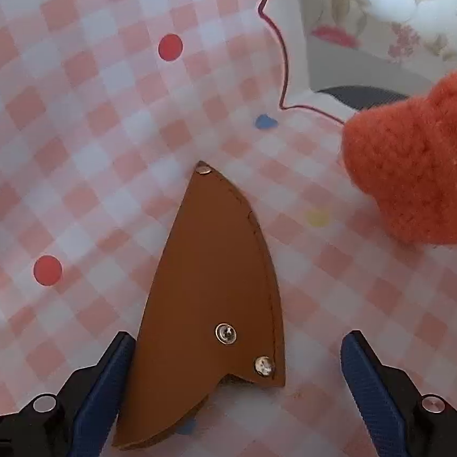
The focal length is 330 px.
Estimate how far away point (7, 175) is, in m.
0.108
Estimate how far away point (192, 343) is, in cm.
10.9
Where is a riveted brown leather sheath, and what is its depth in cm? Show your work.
Location: (215, 277)
Opposite edges: (146, 302), (283, 334)
Span in the image = √((283 - 146)² + (334 - 302)²) = 141 px
True span ≈ 5.3 cm
Distance = focal length × true span / span in the image = 330 × 5.3 / 141 = 12.4 cm
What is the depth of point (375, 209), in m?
0.167
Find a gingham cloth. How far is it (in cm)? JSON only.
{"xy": [26, 8], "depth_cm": 7.4}
